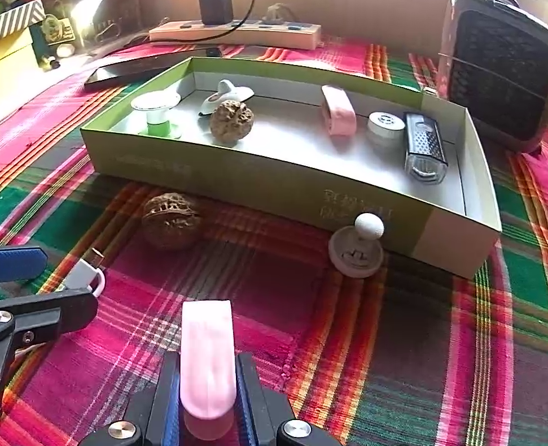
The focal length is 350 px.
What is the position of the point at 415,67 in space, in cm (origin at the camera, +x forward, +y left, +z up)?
(43.1, -20.8, 22.2)

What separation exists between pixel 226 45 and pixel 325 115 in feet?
0.914

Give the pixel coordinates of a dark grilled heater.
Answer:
[500,77]

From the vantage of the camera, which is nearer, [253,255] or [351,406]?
[351,406]

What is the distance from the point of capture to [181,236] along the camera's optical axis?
0.156 m

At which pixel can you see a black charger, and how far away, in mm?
(215, 4), 442 mm

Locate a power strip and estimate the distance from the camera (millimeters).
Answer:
(235,33), 448 millimeters

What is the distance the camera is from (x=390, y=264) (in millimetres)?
167

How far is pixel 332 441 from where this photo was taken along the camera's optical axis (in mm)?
71

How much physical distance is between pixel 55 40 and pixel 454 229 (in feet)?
2.356

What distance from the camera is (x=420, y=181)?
0.213 m

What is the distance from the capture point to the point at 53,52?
52.5 cm

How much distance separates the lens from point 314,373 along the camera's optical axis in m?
0.126

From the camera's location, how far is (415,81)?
15.08 inches

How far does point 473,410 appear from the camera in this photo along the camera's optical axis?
114 mm

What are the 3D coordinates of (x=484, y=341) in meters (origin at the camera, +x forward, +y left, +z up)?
(0.137, -0.104, -0.050)

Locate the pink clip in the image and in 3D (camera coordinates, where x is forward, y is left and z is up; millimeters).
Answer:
(207, 360), at (102, 20, -43)

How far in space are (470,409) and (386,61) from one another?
17.36 inches

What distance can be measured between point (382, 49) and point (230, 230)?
45.9 centimetres

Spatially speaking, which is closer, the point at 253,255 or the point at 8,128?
the point at 253,255

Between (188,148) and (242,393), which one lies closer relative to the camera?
(242,393)
